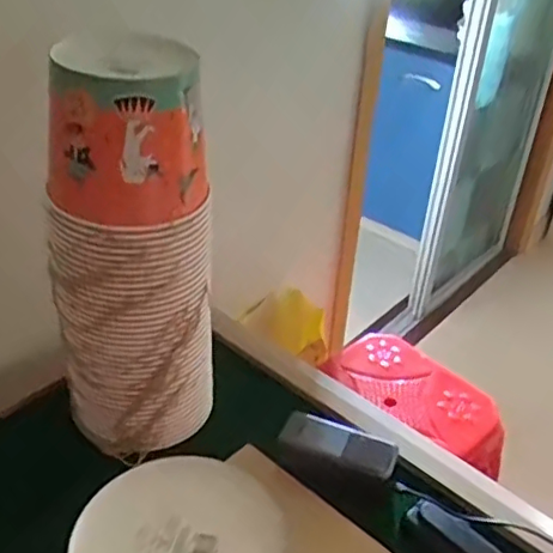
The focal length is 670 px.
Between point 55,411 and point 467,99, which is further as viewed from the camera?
point 467,99

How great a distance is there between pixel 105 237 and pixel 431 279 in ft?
5.613

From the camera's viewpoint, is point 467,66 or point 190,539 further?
point 467,66

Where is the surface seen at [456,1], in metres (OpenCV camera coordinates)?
(0.620, -0.946, 2.285)

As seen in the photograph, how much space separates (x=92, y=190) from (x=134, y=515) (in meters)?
0.298

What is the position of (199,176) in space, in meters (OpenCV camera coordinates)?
(-0.074, -0.096, 0.644)

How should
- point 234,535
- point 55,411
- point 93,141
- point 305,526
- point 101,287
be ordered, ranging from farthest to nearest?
point 55,411
point 305,526
point 101,287
point 93,141
point 234,535

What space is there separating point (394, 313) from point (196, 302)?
1697 millimetres

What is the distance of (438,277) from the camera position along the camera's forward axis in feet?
7.364

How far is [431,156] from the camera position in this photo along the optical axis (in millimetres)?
2596

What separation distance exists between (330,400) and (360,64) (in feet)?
2.507

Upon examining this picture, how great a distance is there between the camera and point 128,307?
66.3cm

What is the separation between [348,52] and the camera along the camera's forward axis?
4.413 feet

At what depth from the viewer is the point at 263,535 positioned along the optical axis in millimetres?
415

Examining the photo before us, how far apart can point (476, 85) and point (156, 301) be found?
1778 mm

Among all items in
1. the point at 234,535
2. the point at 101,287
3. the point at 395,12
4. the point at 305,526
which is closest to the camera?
the point at 234,535

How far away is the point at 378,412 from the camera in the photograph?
0.833 meters

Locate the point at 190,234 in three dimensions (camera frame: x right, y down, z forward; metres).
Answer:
(-0.083, -0.041, 0.646)

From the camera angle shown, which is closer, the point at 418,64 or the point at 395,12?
the point at 418,64

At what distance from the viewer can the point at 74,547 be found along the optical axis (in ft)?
1.308

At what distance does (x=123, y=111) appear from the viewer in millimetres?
567

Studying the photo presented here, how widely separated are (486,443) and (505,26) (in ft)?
4.733

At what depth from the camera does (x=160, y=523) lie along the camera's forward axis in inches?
16.84
